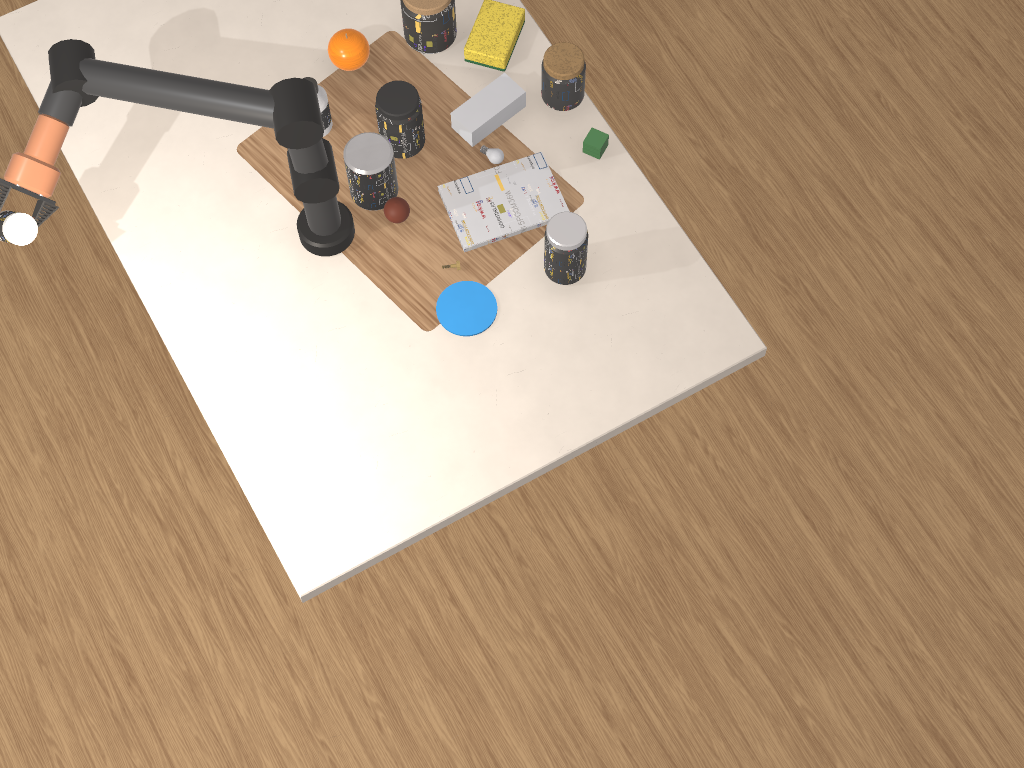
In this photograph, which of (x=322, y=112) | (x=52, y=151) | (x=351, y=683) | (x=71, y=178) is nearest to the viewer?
(x=52, y=151)

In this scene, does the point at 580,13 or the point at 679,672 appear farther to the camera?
the point at 580,13

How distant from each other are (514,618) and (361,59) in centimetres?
114.2

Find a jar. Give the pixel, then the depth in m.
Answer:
[565,248], 2.303 m

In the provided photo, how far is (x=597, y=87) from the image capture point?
361.4 centimetres

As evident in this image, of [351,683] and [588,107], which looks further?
[351,683]

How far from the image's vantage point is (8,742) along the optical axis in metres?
3.008

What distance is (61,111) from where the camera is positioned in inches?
88.26

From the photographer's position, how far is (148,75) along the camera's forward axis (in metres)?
2.205

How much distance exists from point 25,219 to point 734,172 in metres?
1.765

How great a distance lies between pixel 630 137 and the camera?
3558 mm

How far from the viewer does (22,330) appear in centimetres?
337.1

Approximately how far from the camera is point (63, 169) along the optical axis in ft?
11.603

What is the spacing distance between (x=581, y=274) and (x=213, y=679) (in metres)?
1.189

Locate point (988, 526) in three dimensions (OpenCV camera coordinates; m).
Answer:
(0.938, 0.280, 3.169)

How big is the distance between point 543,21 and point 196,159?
140.2 centimetres

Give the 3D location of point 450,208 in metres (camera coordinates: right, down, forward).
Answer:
(-0.093, -0.267, 2.447)

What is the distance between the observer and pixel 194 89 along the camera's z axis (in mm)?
2177
